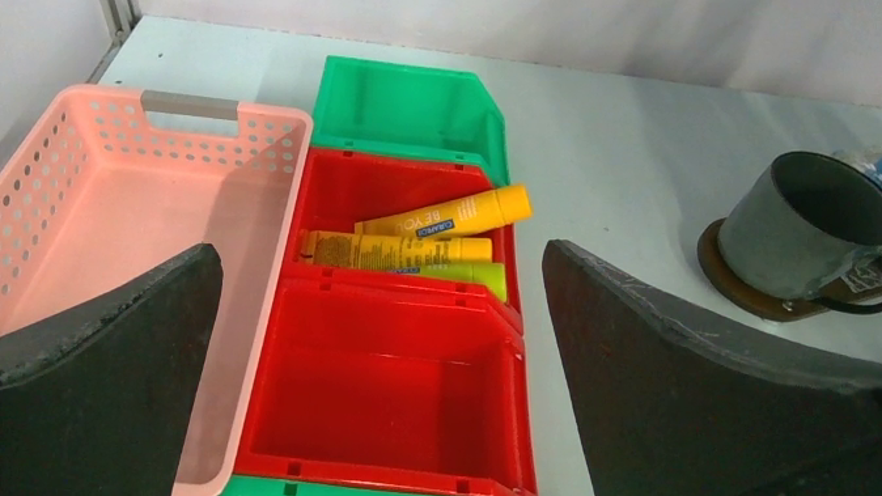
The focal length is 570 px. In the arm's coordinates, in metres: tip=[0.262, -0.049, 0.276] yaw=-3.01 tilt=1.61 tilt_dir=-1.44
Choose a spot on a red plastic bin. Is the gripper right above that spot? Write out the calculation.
Red plastic bin: at (388, 411)
Going straight down, the gripper lands at: (354, 473)
Offset right in the picture ≈ 0.024 m
Offset up in the picture ≈ 0.061 m
Picture right, in the arm's axes = (cos(yaw), sin(yaw)) = (cos(-3.01), sin(-3.01)) = (-0.991, -0.131)
Picture up, in the arm's axes = (-sin(yaw), cos(yaw)) = (0.131, -0.991)
Move = offset right * picture right + offset up * picture up = 0.024 * (-0.991, -0.131) + 0.061 * (0.131, -0.991) = (-0.016, -0.064) m
Goal = tip + move = (0.262, -0.049) + (-0.016, -0.064) = (0.246, -0.113) m
Distance to move = sqrt((-0.016)^2 + (-0.064)^2) = 0.066 m
Lined up (within 0.02 m)? 0.066 >= 0.02, so no
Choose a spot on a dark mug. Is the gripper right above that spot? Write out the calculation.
Dark mug: at (815, 234)
Going straight down, the gripper lands at: (354, 473)
Offset right in the picture ≈ 0.319 m
Offset up in the picture ≈ 0.153 m
Picture right, in the arm's axes = (cos(yaw), sin(yaw)) = (cos(-3.01), sin(-3.01)) = (-0.991, -0.131)
Picture up, in the arm's axes = (-sin(yaw), cos(yaw)) = (0.131, -0.991)
Move = offset right * picture right + offset up * picture up = 0.319 * (-0.991, -0.131) + 0.153 * (0.131, -0.991) = (-0.296, -0.193) m
Goal = tip + move = (0.262, -0.049) + (-0.296, -0.193) = (-0.034, -0.242) m
Distance to move = sqrt((-0.296)^2 + (-0.193)^2) = 0.353 m
Lined up (within 0.02 m)? 0.353 >= 0.02, so no
